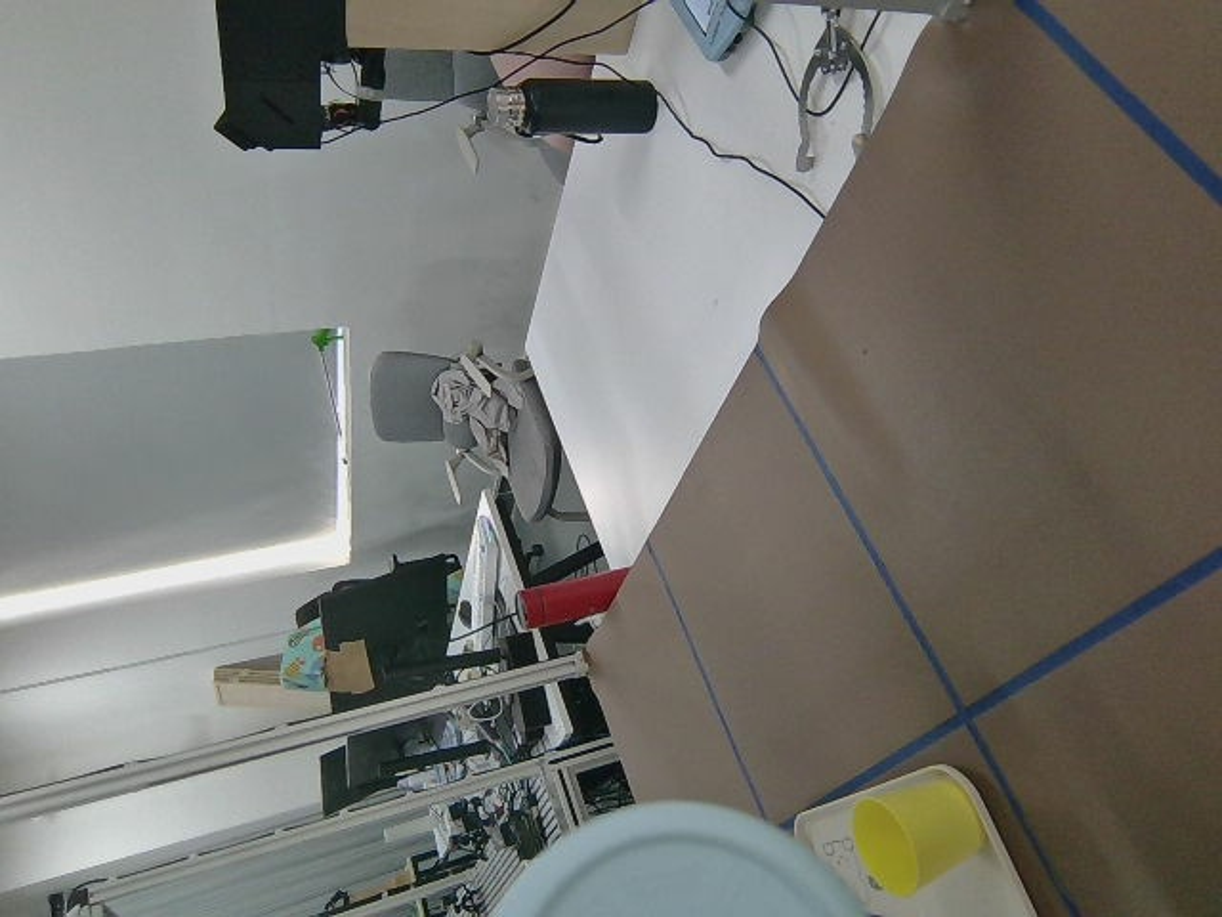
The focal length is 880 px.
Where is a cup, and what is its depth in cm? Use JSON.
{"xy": [913, 831], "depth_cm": 66.3}
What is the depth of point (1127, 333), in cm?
53.7
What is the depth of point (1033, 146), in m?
0.577
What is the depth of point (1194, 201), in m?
0.489
